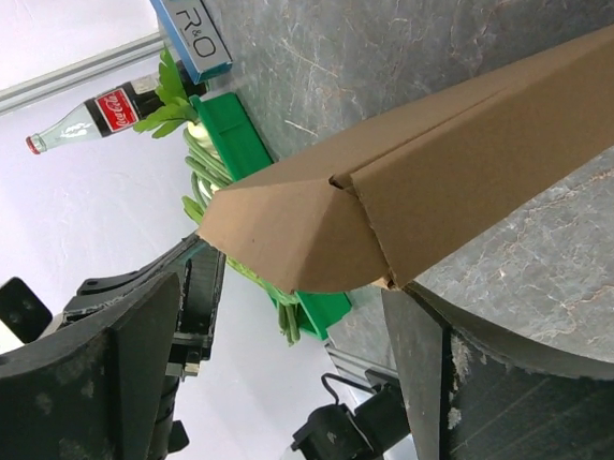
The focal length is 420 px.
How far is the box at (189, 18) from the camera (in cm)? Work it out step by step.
Actual size ~ 5.4 cm
Opposite edges: (167, 31), (205, 10)
Size in the image = sqrt((205 - 167)**2 + (31 - 10)**2) = 43 px
Depth = focal length * actual size / size in the image = 420 * 5.4 / 43 = 52.7 cm
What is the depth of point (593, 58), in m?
0.126
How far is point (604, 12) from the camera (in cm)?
15.1
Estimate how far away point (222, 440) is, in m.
0.791
